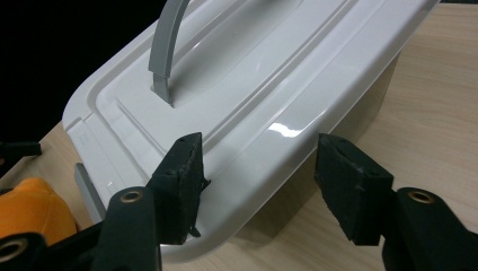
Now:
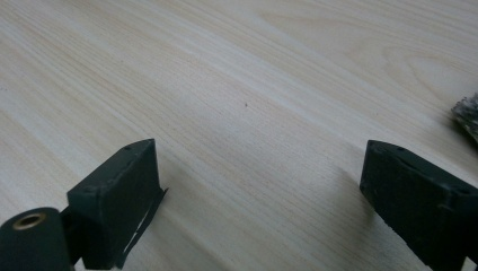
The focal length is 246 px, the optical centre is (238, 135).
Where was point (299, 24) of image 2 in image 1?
out of view
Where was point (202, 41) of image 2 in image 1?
out of view
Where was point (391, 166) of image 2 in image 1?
on the gripper
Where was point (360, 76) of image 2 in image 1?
out of view
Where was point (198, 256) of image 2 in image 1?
out of view
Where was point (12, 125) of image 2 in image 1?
out of view
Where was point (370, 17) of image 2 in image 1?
out of view
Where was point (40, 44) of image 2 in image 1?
out of view
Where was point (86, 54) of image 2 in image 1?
out of view
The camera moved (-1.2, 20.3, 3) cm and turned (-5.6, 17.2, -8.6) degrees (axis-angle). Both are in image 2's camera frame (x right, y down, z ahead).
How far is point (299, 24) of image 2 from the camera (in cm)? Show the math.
Match in image 1: out of view, so can't triangulate
Estimated depth ~ 14.9 cm
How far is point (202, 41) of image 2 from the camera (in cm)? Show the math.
Match in image 1: out of view, so can't triangulate
Estimated depth ~ 14.3 cm
